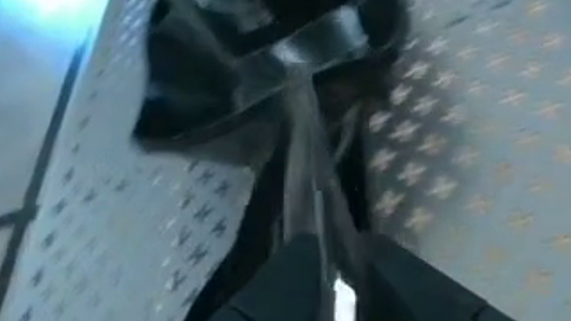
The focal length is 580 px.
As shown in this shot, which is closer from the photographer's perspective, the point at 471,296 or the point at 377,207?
the point at 471,296

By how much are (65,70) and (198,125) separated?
103.20 inches

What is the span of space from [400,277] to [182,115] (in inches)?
5.44

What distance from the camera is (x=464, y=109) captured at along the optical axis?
0.172 m

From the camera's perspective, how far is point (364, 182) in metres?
0.173

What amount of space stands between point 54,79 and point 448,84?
105.79 inches

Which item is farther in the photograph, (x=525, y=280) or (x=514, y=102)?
(x=514, y=102)

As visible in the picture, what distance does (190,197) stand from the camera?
0.678 feet

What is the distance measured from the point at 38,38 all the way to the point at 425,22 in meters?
3.128

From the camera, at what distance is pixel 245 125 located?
165mm

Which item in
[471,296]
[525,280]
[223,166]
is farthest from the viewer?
[223,166]

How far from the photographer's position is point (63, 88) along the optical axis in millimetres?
2515

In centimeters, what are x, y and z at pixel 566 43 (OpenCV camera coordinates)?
(8.2, -3.4, 16.8)

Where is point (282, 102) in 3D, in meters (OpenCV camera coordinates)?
(-0.001, -0.016, 0.159)

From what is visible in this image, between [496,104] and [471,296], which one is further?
[496,104]

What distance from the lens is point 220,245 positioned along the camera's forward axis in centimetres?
18.7

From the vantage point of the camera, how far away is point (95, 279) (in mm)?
204

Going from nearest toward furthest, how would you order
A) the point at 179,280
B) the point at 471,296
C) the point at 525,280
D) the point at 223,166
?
the point at 471,296 → the point at 525,280 → the point at 179,280 → the point at 223,166

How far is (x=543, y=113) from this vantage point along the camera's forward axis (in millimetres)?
158

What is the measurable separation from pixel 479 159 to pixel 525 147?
0.041 feet

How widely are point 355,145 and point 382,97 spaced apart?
2.1 cm

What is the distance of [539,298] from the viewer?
130 millimetres

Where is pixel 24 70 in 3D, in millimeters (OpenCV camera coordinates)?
(-1276, -440, 2817)
